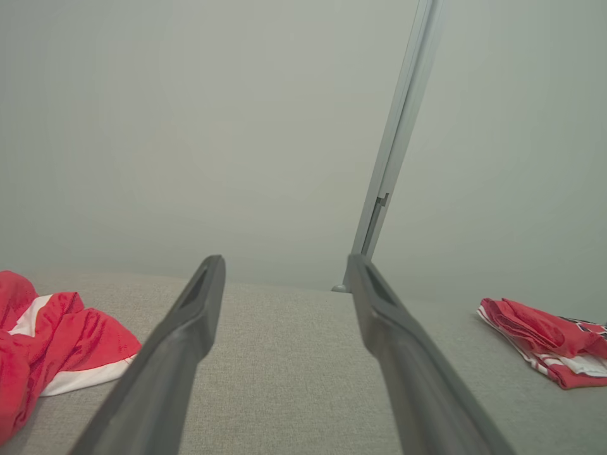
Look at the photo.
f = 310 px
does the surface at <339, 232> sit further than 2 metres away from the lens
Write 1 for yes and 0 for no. 0
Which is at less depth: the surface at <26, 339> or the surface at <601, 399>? the surface at <26, 339>
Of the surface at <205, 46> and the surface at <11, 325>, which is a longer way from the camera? the surface at <205, 46>
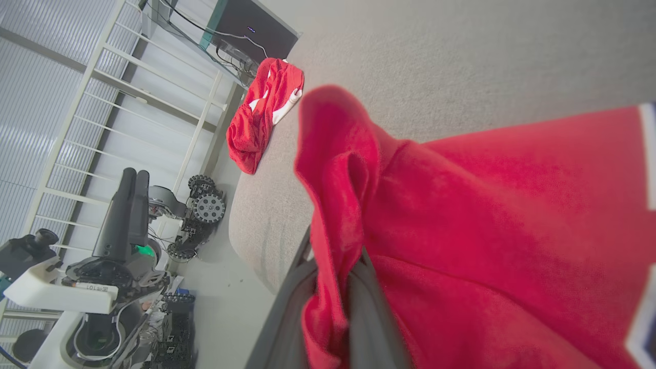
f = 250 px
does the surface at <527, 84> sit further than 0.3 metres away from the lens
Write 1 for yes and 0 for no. 0
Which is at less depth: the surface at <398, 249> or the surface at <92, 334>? the surface at <398, 249>
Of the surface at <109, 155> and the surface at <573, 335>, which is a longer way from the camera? the surface at <109, 155>
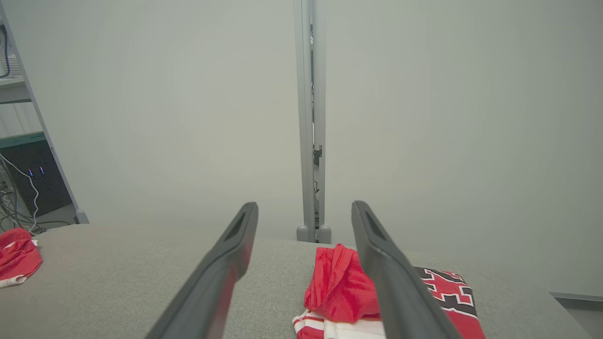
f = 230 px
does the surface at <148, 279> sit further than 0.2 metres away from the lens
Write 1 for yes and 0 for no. 1
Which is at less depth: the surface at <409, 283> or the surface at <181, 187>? the surface at <409, 283>
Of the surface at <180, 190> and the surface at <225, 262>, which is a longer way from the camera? the surface at <180, 190>
